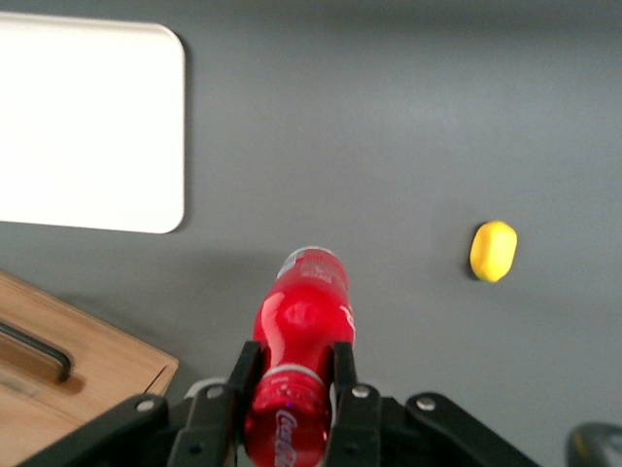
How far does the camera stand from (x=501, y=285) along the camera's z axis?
547 mm

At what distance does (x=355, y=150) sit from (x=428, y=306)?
25.3 centimetres

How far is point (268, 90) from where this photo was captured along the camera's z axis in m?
0.485

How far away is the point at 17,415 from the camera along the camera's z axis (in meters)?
0.349

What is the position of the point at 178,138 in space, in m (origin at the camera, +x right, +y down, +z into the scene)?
(-0.183, -0.127, 0.497)

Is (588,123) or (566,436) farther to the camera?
(566,436)

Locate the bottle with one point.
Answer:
[300,340]

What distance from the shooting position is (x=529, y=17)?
467 millimetres

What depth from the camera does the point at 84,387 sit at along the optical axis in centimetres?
41.0

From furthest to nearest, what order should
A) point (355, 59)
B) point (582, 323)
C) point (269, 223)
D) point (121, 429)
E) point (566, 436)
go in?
1. point (566, 436)
2. point (582, 323)
3. point (269, 223)
4. point (355, 59)
5. point (121, 429)

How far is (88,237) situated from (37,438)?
0.883 feet

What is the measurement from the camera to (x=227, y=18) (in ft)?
1.528

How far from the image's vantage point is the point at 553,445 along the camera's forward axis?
606 mm

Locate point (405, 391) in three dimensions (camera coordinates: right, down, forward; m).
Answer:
(0.142, 0.247, 0.585)

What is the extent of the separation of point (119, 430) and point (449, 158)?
1.630 feet

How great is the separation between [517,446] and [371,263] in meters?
0.400

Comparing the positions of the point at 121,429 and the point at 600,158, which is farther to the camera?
the point at 600,158

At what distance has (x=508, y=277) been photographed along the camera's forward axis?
1.784 feet
